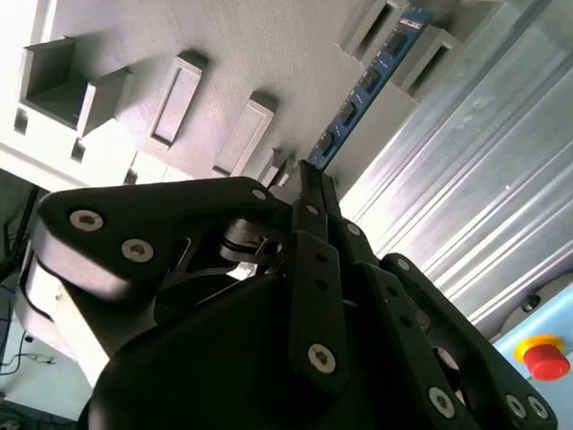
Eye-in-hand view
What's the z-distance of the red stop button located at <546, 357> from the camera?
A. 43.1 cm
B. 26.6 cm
B
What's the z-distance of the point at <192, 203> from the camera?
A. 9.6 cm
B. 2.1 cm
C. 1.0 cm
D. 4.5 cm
A
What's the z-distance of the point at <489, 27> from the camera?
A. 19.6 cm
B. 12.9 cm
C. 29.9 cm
A
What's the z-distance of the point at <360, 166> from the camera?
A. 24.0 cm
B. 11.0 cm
A
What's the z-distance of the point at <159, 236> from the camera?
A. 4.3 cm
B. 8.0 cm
B
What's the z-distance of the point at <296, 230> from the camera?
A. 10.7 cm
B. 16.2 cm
A
